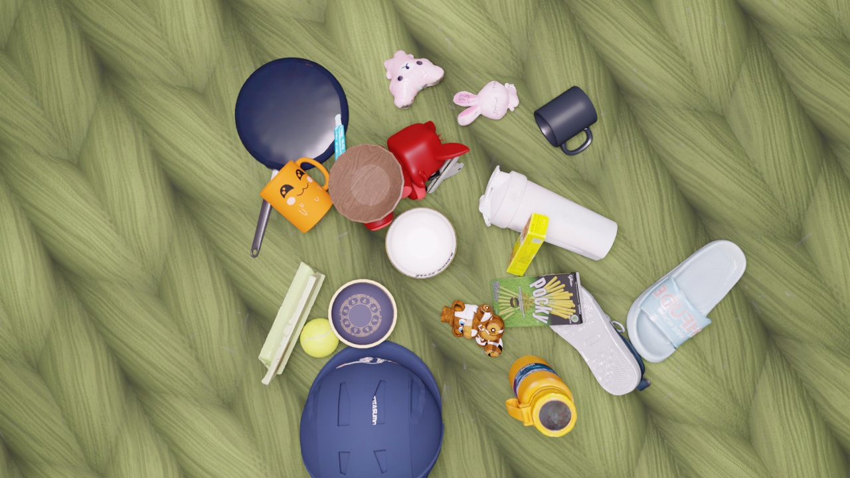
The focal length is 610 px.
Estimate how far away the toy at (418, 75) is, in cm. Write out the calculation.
Opposite edges: (394, 105), (441, 68)
Physical span ≈ 10.2 cm
Span in the image = √((441 − 394)² + (105 − 68)²) = 60 px
Depth = focal length × physical span ÷ span in the image = 610 × 10.2 ÷ 60 = 103.7 cm
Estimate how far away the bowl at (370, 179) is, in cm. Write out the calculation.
Opposite edges: (366, 143), (366, 223)
Physical span ≈ 12.0 cm
Span in the image = 223 − 143 = 80 px
Depth = focal length × physical span ÷ span in the image = 610 × 12.0 ÷ 80 = 91.5 cm
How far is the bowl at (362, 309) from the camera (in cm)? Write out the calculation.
Opposite edges: (362, 279), (362, 348)
Physical span ≈ 11.7 cm
Span in the image = 348 − 279 = 69 px
Depth = focal length × physical span ÷ span in the image = 610 × 11.7 ÷ 69 = 103.4 cm
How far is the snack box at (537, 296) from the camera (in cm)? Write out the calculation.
Opposite edges: (493, 304), (580, 297)
Physical span ≈ 14.3 cm
Span in the image = √((580 − 493)² + (304 − 297)²) = 87 px
Depth = focal length × physical span ÷ span in the image = 610 × 14.3 ÷ 87 = 100.3 cm
